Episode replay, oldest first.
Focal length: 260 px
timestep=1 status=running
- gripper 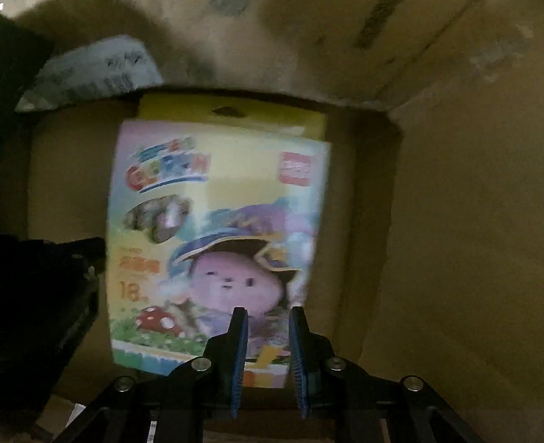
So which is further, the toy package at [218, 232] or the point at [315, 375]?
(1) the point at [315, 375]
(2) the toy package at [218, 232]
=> (2)
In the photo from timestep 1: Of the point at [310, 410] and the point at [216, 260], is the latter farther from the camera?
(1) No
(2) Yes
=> (2)
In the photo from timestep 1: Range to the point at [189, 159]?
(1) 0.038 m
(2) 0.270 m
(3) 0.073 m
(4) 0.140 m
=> (4)
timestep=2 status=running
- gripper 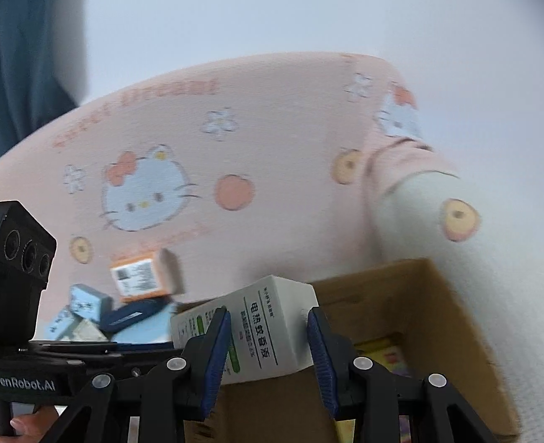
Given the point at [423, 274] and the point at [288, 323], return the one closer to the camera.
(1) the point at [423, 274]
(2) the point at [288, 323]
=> (2)
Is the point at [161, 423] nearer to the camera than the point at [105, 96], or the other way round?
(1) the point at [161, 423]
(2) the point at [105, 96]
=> (1)
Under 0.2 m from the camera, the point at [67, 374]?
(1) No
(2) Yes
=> (2)
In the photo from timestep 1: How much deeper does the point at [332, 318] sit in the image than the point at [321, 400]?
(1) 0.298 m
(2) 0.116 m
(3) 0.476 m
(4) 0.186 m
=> (2)
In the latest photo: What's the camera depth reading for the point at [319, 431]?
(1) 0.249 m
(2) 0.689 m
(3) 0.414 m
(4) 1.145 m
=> (1)
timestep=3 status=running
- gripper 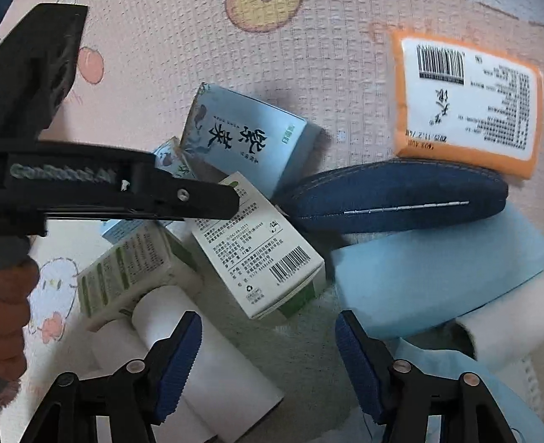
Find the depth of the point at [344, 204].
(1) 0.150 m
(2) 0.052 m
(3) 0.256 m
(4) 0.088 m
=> (1)
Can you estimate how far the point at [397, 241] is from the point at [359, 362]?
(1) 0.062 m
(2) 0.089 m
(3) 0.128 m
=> (2)
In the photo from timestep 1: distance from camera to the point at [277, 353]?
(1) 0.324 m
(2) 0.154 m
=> (2)
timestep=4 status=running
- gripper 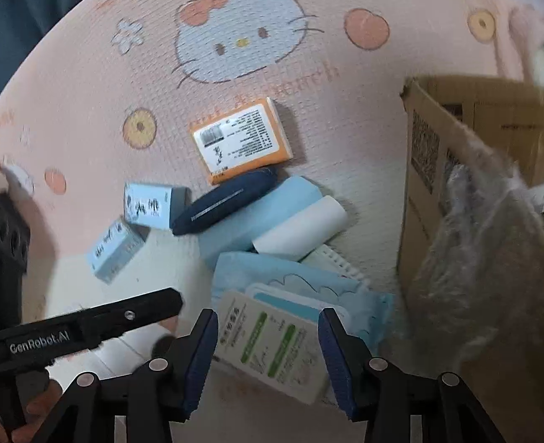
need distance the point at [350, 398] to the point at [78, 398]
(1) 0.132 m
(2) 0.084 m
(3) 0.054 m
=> (2)
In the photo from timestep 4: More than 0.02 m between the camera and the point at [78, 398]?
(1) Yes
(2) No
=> (1)
